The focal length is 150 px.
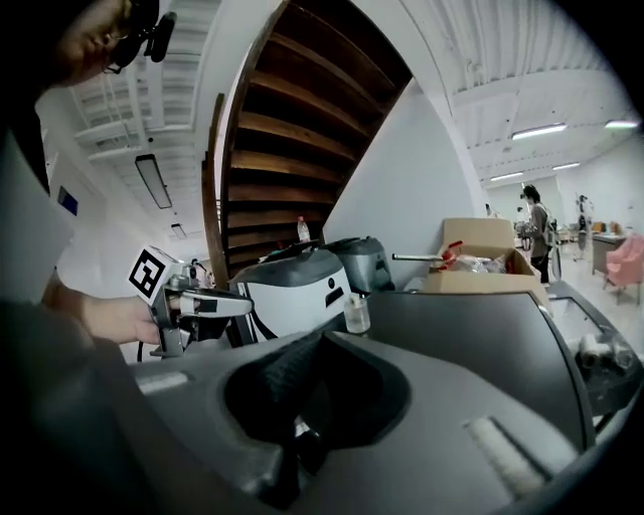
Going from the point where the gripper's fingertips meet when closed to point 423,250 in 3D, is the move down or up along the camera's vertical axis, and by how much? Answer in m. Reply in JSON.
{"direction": "up", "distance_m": 0.115}

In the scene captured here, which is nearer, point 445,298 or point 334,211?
point 445,298

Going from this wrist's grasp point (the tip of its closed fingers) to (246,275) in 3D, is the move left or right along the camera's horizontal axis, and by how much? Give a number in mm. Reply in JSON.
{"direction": "left", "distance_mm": 373}

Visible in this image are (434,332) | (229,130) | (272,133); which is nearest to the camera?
(434,332)

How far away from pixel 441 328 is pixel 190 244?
585.7 centimetres

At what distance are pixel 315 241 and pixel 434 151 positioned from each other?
1.374 meters

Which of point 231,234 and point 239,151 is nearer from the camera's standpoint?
point 239,151

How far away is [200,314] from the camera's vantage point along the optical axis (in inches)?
6.77

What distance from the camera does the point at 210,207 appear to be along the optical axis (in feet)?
4.446

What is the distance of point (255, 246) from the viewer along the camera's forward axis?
1.862 m

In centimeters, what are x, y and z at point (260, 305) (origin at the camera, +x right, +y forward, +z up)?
(-27.6, 62.9, -21.3)

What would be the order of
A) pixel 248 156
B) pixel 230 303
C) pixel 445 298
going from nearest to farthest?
pixel 230 303
pixel 445 298
pixel 248 156

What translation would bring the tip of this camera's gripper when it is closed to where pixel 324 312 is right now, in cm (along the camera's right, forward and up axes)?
(1.7, 54.2, -19.0)

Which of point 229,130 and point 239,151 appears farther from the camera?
point 239,151

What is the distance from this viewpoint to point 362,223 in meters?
1.679

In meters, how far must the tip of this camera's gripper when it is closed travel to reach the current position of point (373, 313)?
0.425

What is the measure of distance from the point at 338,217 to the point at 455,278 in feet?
4.931

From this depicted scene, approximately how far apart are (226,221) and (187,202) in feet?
7.624

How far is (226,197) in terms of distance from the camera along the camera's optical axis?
106.1cm

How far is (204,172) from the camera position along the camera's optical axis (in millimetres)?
1326

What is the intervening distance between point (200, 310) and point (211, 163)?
173.8 cm

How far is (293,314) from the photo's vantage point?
1.927ft

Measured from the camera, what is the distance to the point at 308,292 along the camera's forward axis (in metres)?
0.619

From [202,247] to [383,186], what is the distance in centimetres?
544.0

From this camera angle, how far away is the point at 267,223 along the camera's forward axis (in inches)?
60.07

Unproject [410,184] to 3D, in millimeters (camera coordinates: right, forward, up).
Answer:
(829, 1235, 689)

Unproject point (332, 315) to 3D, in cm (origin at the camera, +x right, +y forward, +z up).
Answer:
(4.8, 68.1, -27.0)
